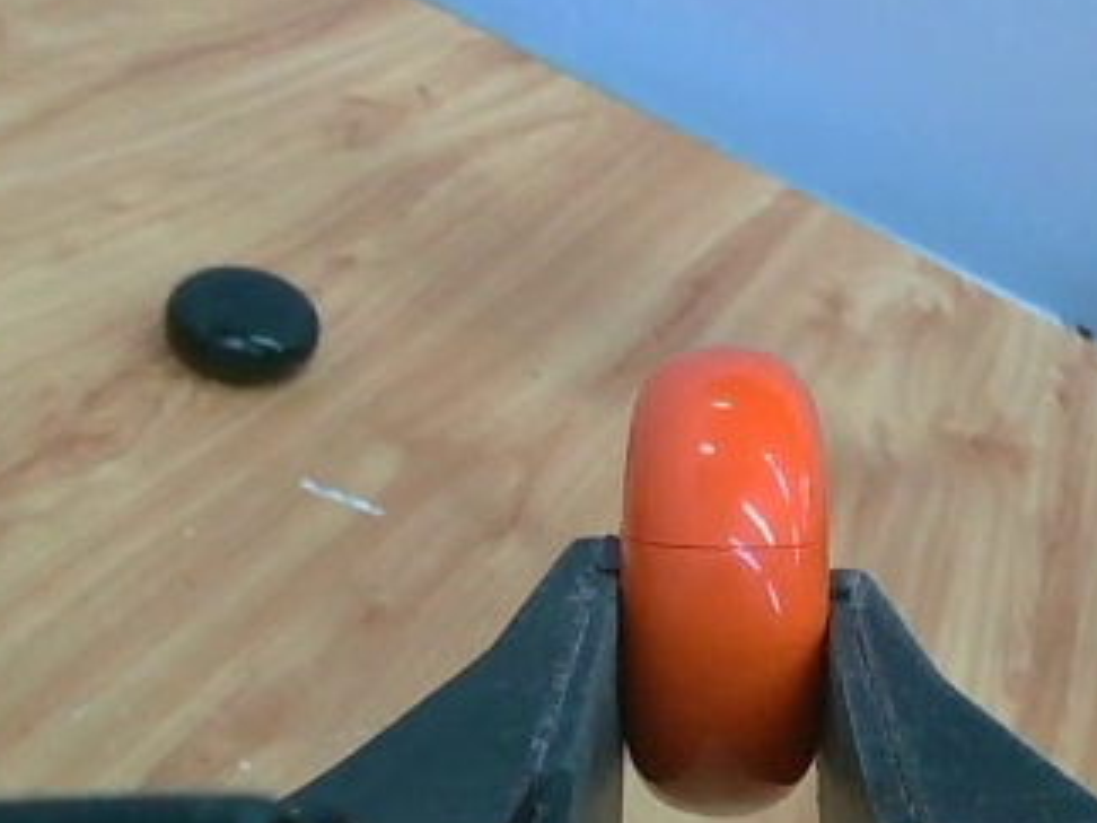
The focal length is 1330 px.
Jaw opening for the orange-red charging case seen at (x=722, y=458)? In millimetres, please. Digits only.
19
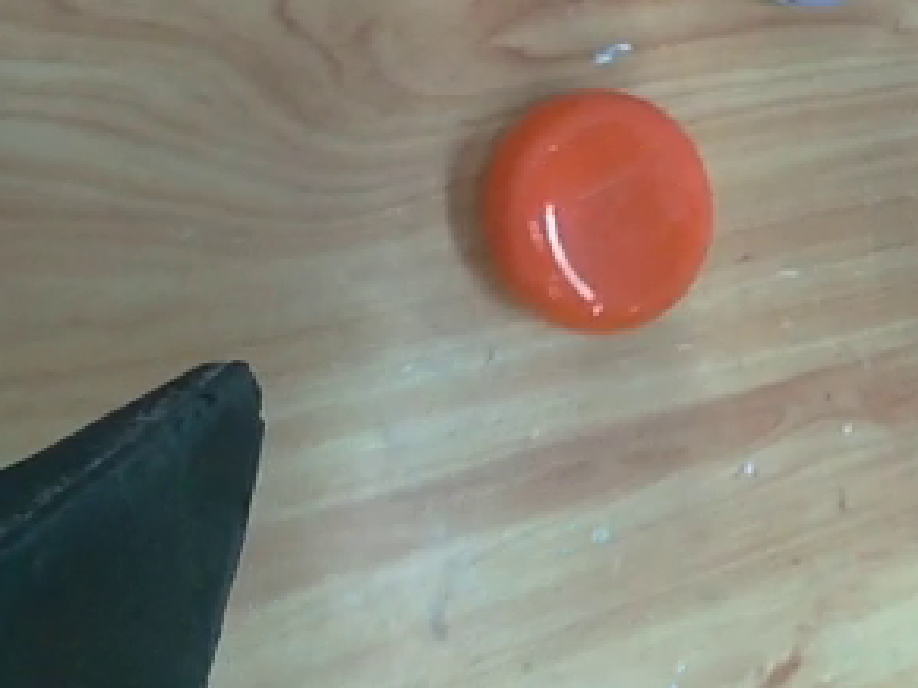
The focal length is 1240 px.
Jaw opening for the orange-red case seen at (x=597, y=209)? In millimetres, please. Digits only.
49
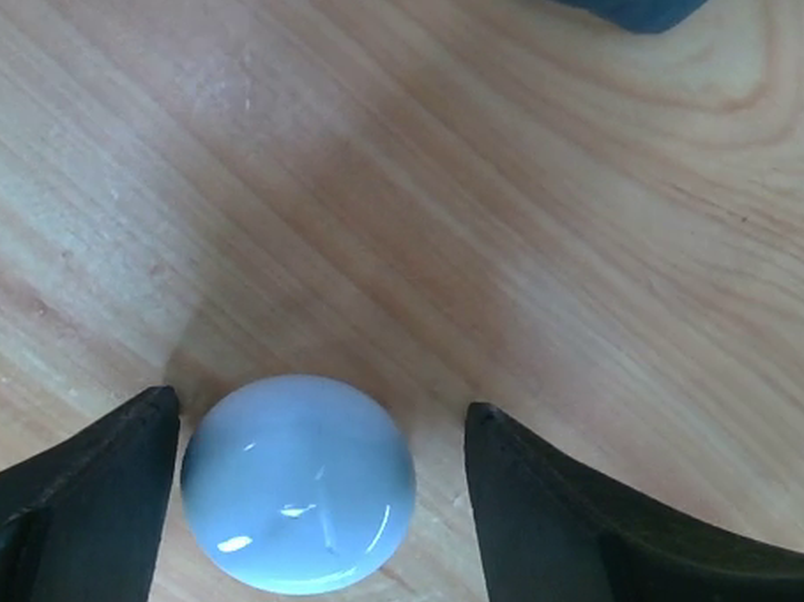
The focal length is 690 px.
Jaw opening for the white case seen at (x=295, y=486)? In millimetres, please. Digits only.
46
